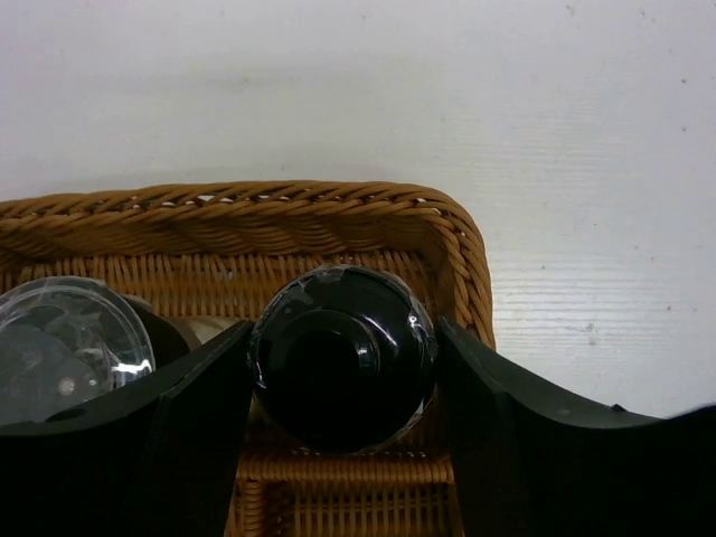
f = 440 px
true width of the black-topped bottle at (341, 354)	2.0 inches
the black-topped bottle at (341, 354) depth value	4.5 inches
